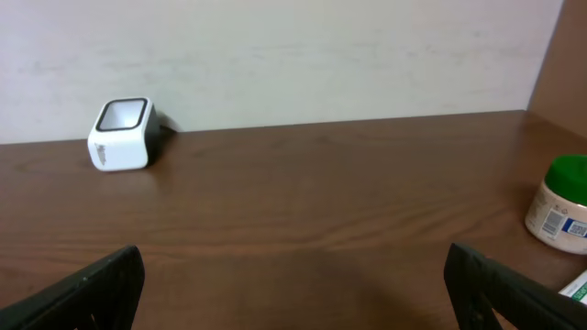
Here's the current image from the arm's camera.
Q: What's the depth of the spot at pixel (442, 115) in this frame?
A: 62.9 cm
Q: How far does the spot at pixel (495, 254) lie from the point of view of this shot?
A: 30.6 cm
Q: Depth of the spot at pixel (326, 279) from the viewer?
A: 29.0 cm
Q: How much greater is the camera distance to the spot at pixel (92, 31) than to the spot at pixel (369, 250)?
A: 18.6 cm
Q: Distance of the spot at pixel (484, 192) from camera < 60 cm?
A: yes
